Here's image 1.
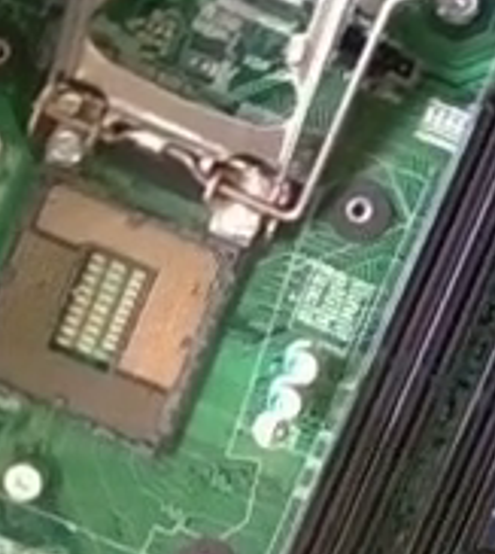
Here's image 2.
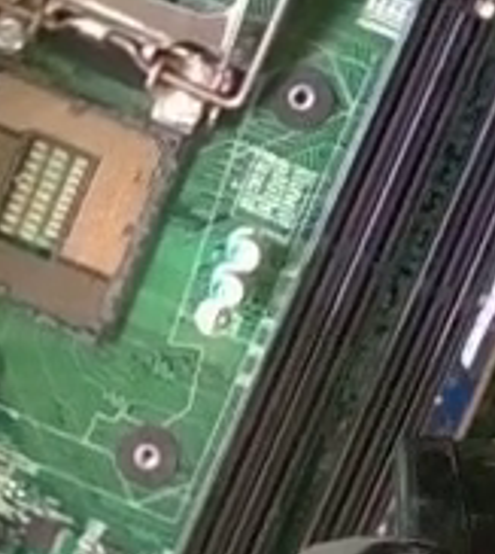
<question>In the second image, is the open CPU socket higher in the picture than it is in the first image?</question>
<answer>yes</answer>
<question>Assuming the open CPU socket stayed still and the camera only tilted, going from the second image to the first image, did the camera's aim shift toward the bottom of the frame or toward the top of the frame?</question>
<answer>toward the top of the frame</answer>
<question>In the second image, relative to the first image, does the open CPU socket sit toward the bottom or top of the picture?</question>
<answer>top</answer>
